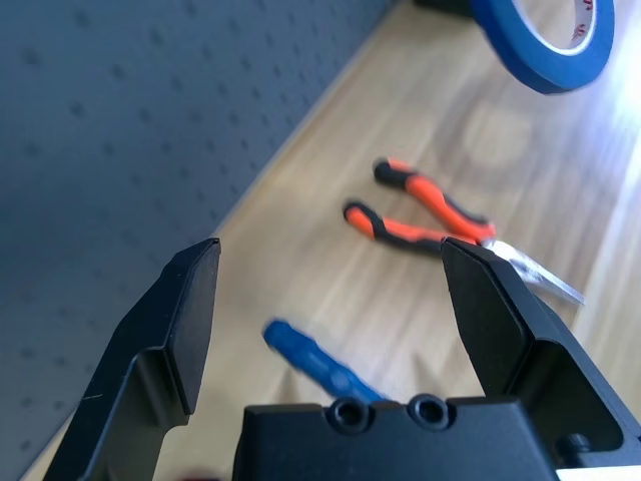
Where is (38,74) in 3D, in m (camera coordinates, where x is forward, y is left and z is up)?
(0.135, 0.096, 0.058)

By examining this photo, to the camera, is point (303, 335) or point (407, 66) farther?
point (407, 66)

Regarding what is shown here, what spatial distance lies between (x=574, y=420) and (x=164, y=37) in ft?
0.634

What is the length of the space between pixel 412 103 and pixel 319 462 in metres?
0.313

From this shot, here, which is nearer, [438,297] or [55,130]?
[55,130]

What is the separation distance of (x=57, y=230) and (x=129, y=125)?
0.054m

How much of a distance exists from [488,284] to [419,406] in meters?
0.048

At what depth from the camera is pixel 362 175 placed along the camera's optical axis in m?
0.297

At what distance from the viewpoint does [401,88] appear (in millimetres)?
330

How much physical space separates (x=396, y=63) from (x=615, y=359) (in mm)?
272

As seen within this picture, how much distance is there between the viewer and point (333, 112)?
32.5 cm

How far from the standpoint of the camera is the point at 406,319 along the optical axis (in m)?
0.247

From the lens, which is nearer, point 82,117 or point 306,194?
point 82,117

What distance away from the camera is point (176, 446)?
23.4 centimetres

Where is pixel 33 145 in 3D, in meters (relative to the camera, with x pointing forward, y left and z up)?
(0.142, 0.104, 0.035)

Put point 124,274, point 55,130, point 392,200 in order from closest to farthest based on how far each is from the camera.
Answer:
1. point 55,130
2. point 124,274
3. point 392,200

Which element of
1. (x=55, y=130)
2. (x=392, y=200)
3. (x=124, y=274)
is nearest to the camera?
(x=55, y=130)

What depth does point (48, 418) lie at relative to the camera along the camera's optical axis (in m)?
0.199

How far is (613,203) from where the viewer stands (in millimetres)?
264

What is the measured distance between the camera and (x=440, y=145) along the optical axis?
30.2 centimetres

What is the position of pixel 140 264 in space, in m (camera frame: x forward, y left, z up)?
(0.211, 0.096, -0.011)

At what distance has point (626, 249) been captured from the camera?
249 mm

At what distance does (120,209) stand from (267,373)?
12.8 centimetres
